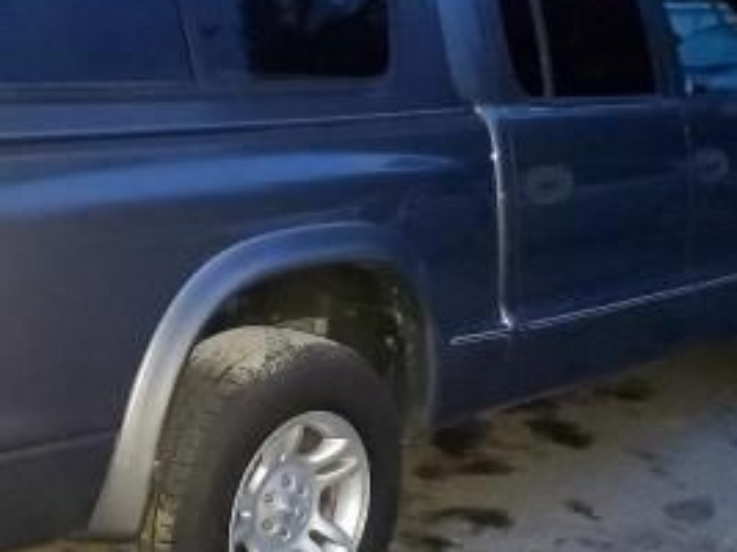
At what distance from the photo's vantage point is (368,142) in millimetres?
3742

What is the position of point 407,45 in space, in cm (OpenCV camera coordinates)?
(10, -62, 396)

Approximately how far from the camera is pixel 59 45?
3042 mm

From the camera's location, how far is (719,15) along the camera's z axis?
544 cm

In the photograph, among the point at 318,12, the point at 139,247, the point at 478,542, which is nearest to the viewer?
the point at 139,247

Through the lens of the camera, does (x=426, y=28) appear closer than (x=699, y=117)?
Yes

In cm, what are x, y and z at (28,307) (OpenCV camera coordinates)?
(-69, 6, 289)

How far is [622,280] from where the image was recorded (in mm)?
4732

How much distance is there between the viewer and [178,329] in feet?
10.5

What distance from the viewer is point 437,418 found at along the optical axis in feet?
13.4

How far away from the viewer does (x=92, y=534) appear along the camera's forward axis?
10.5ft

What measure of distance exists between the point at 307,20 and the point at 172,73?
54cm

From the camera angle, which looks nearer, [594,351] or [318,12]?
[318,12]

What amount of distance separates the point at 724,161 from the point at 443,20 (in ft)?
5.12

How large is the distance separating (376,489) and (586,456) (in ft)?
6.01

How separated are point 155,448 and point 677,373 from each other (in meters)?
3.88

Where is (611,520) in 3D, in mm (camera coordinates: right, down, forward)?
(796, 807, 4810)

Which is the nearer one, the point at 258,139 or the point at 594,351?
the point at 258,139

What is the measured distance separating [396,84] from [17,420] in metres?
1.49

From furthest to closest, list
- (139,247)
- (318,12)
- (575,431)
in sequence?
(575,431), (318,12), (139,247)

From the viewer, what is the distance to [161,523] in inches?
129

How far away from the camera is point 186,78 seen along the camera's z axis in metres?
3.30

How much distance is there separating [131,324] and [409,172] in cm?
102
